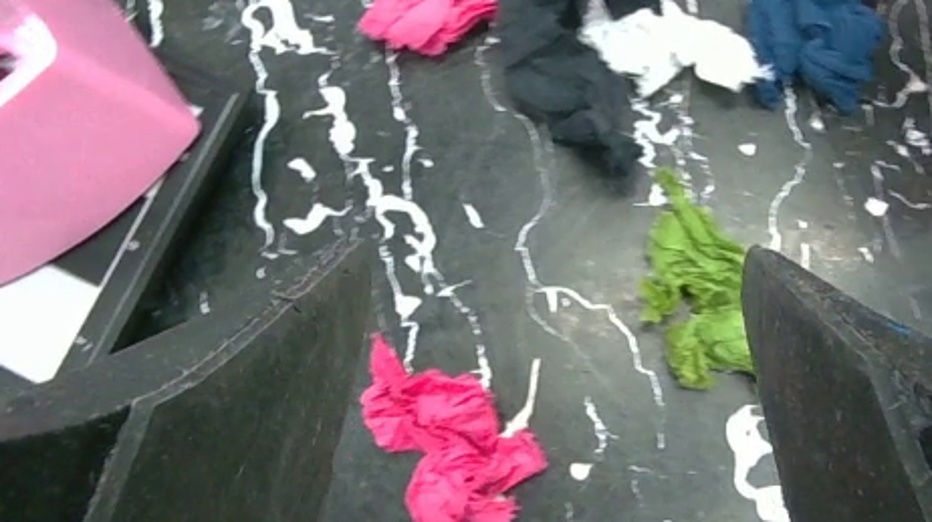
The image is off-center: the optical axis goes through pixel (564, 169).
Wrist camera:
Where does the green scrap lie, in centimetres, relative to the point between the gripper's closed fingertips? Use camera axes x right, y up, z forward. -> (4.8, -1.4, 12.3)
